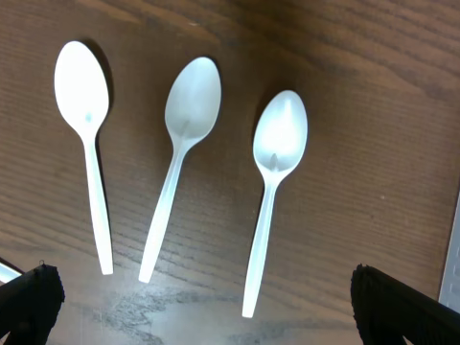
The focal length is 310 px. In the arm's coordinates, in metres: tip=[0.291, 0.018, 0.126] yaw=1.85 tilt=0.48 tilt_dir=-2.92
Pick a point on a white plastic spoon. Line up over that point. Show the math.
White plastic spoon: pixel (80, 82)
Spot straight below the gripper: (196, 221)
Gap right in the image ≈ -0.084 m
Gap up in the image ≈ 0.100 m
Image right, in the arm's axes = (cos(yaw), sin(yaw)) = (cos(1.85), sin(1.85)) = (-0.276, 0.961)
Image up, in the arm's axes = (-sin(yaw), cos(yaw)) = (-0.961, -0.276)
Move = gap right × image right + gap up × image up = -0.084 × (-0.276, 0.961) + 0.100 × (-0.961, -0.276) = (-0.073, -0.108) m
Target = tip + move = (0.291, 0.018) + (-0.073, -0.108) = (0.218, -0.090) m
Length of the move = √((-0.073)² + (-0.108)²) = 0.130 m
Already lined up (within 0.02 m)? 0.130 ≥ 0.02, so no
